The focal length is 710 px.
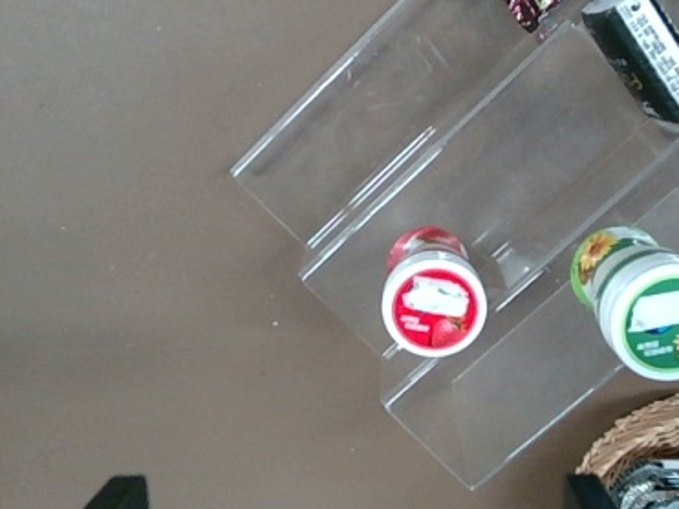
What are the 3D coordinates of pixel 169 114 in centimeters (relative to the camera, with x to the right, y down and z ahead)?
(-12.3, -10.3, 52.5)

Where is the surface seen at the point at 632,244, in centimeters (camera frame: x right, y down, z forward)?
(14.5, -0.5, 33.8)

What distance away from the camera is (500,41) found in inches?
19.32

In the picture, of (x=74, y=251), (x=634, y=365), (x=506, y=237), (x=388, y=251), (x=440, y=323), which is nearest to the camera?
(x=634, y=365)

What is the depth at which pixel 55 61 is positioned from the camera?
20.55 inches

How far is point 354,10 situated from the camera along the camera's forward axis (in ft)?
1.62

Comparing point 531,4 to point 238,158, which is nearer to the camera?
point 531,4

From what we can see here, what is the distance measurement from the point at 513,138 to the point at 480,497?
0.30m

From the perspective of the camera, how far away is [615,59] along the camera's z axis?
1.227ft

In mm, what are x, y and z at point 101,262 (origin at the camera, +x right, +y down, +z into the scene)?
(-181, 6, 560)

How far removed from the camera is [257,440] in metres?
0.59

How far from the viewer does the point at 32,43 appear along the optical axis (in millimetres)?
520

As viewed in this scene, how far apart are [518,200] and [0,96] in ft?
1.27

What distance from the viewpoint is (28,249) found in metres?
0.56

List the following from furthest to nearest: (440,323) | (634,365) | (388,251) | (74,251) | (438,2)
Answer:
(74,251) → (438,2) → (388,251) → (440,323) → (634,365)

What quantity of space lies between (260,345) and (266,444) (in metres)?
0.09

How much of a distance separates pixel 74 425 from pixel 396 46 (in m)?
0.40

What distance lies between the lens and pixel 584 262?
0.36 metres

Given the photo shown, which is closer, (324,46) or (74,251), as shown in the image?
(324,46)

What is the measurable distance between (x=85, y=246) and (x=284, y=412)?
7.99 inches

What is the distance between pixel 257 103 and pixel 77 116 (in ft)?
0.43

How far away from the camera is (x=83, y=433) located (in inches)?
23.68

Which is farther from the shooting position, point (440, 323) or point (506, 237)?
point (506, 237)
